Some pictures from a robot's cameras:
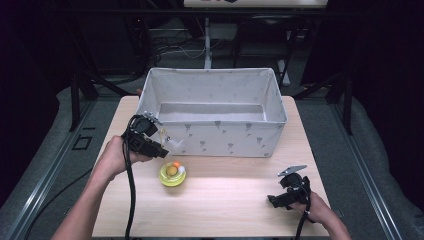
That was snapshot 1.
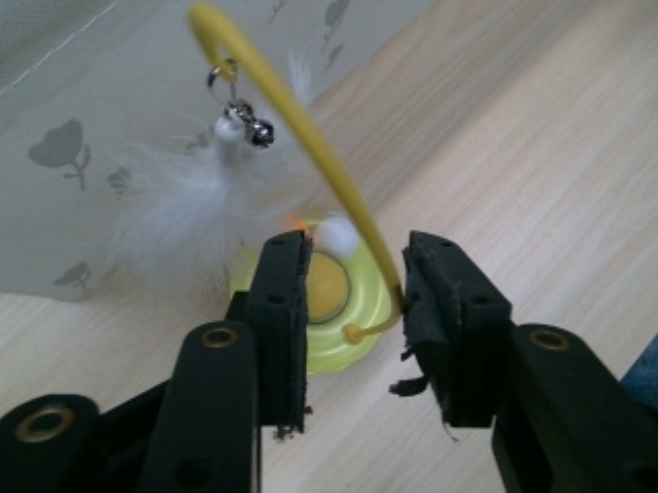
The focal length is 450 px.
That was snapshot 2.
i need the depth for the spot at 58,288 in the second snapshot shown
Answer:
About 23.6 cm.
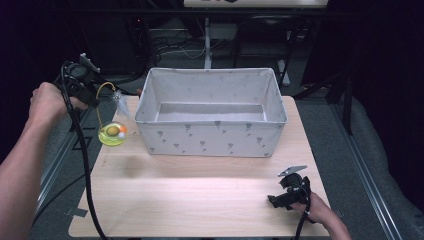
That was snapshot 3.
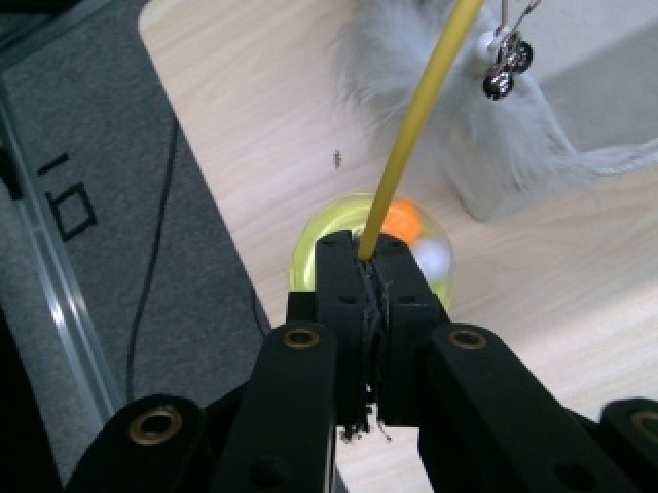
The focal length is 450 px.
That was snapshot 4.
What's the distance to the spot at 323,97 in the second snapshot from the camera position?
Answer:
About 31.0 cm.
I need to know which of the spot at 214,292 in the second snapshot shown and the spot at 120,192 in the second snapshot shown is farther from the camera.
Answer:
The spot at 214,292 in the second snapshot shown.
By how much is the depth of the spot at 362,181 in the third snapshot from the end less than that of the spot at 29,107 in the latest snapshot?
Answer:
87.5 cm.
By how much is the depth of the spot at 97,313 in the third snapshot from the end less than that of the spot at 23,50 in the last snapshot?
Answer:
90.8 cm.
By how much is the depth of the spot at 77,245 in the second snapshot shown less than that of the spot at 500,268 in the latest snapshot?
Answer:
14.5 cm.
